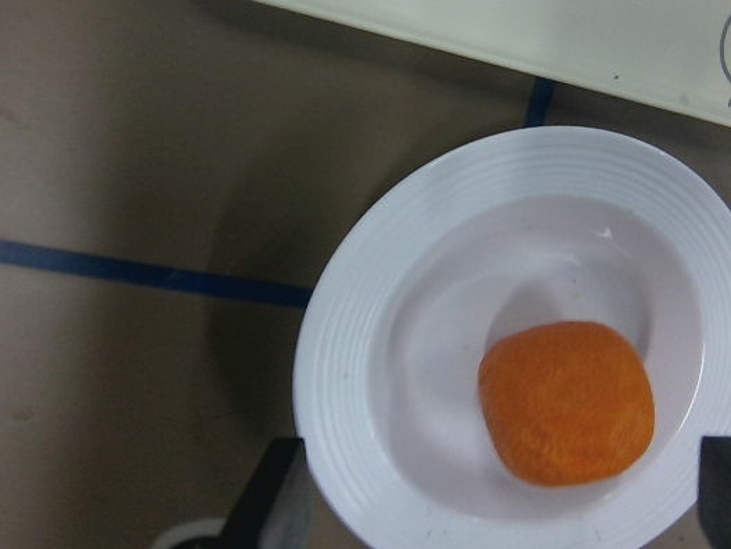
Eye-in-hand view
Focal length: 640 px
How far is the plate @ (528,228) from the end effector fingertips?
I'd put it at 14.2 centimetres.
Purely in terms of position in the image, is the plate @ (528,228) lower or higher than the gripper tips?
In the image, the plate @ (528,228) appears higher than the gripper tips.
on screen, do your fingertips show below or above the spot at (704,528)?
The fingertips appear above the spot at (704,528) in the picture.
